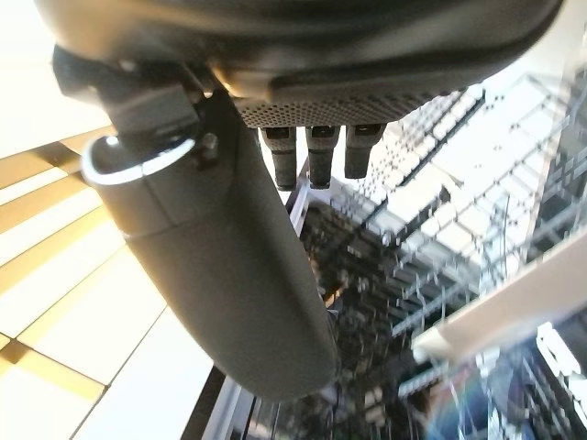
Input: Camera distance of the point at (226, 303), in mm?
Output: Roughly 65 mm.
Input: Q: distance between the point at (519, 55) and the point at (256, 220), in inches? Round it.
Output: Roughly 2 in.
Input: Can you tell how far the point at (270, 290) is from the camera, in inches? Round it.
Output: Roughly 3 in.
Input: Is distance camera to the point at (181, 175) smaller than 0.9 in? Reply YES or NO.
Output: NO.
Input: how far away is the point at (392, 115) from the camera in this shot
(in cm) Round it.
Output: Roughly 8 cm.
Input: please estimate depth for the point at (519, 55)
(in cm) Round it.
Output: Roughly 5 cm.
